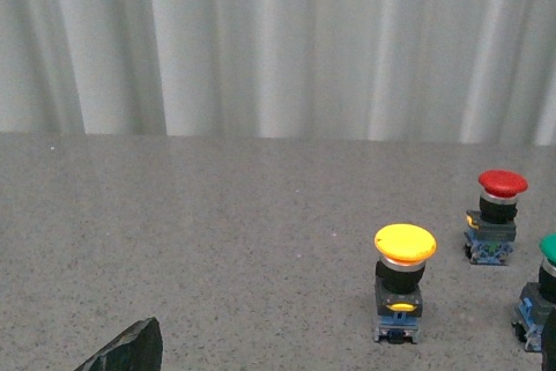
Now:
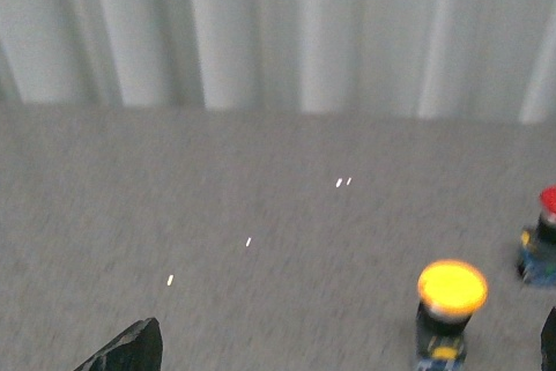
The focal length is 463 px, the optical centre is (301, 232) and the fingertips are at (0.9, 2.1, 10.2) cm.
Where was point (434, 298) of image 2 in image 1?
[389, 252]
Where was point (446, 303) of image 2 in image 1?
[400, 254]
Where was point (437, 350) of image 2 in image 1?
[395, 305]
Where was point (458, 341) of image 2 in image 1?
[413, 297]
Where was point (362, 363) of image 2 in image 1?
[326, 331]
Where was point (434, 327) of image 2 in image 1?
[391, 287]
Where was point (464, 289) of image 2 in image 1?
[415, 241]
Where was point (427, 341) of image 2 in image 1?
[385, 297]
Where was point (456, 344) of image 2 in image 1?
[411, 300]
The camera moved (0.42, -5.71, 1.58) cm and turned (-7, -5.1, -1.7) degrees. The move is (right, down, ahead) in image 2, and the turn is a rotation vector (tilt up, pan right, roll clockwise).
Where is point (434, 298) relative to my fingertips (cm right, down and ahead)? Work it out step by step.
Same point in image 1: (389, 252)
Lens distortion: small
With the camera's turn undone = (389, 252) rotated by (7, 5.1, 1.7) degrees = (433, 198)
Disparity in y = 198 − 298 = -100 px
Pixels from centre = 198 − 232 = -34 px
Depth = (focal length × move down − pixels from centre × move ahead) ÷ disparity = (463 × (-5.71) − (-34) × 1.58) ÷ (-100) = (-2643.73 − (-53.72)) ÷ (-100) = -2590.01 ÷ (-100) = 25.9 cm
Right of the camera = (x − centre x) × depth ÷ focal length = (434 − 301) × 25.9 ÷ 463 = 7.4 cm
Down from the camera = (y − centre y) × depth ÷ focal length = (298 − 232) × 25.9 ÷ 463 = 3.7 cm
From the fingertips = (right, down, depth) − fingertips = (7.4, 3.7, 25.9) − (0.9, 2.1, 10.2) = (6.5, 1.6, 15.7) cm
Between the fingers? no
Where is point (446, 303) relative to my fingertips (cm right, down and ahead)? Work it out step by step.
Same point in image 1: (400, 254)
Lens distortion: small
With the camera's turn undone = (400, 254) rotated by (7, 5.1, 1.7) degrees = (444, 201)
Disparity in y = 201 − 303 = -102 px
Pixels from centre = 201 − 232 = -31 px
Depth = (focal length × move down − pixels from centre × move ahead) ÷ disparity = (463 × (-5.71) − (-31) × 1.58) ÷ (-102) = (-2643.73 − (-48.98)) ÷ (-102) = -2594.75 ÷ (-102) = 25.4 cm
Right of the camera = (x − centre x) × depth ÷ focal length = (446 − 301) × 25.4 ÷ 463 = 8.0 cm
Down from the camera = (y − centre y) × depth ÷ focal length = (303 − 232) × 25.4 ÷ 463 = 3.9 cm
From the fingertips = (right, down, depth) − fingertips = (8.0, 3.9, 25.4) − (0.9, 2.1, 10.2) = (7.1, 1.8, 15.2) cm
Between the fingers? no
